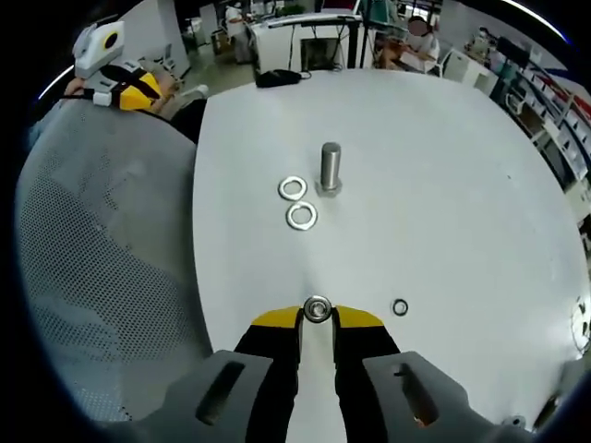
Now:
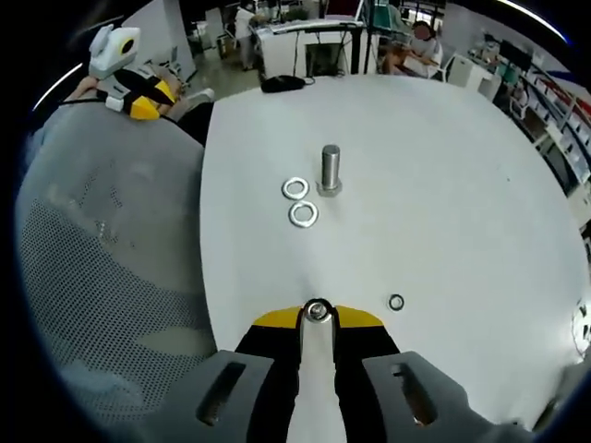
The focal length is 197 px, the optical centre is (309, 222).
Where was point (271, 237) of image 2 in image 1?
[268, 240]
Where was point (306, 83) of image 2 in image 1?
[302, 77]
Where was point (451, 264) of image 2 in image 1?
[453, 266]
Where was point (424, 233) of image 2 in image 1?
[426, 235]
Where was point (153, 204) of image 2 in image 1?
[145, 207]
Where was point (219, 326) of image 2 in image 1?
[216, 334]
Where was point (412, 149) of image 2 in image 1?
[412, 147]
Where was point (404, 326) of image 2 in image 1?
[406, 329]
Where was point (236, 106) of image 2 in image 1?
[230, 102]
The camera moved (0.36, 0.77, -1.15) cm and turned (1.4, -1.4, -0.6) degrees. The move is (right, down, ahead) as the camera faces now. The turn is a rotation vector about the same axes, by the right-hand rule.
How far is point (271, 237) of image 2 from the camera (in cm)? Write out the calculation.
Match in image 1: (268, 240)
Lens distortion: small
With the camera's turn undone = (268, 240) rotated by (-1.4, 1.4, 0.6) degrees = (273, 244)
Shift in y = 244 - 237 = 7 px, too small to triangulate
Estimated depth: about 22.4 cm
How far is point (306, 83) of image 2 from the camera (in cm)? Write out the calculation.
Match in image 1: (302, 77)
Lens distortion: too large to triangulate
Estimated depth: about 43.1 cm
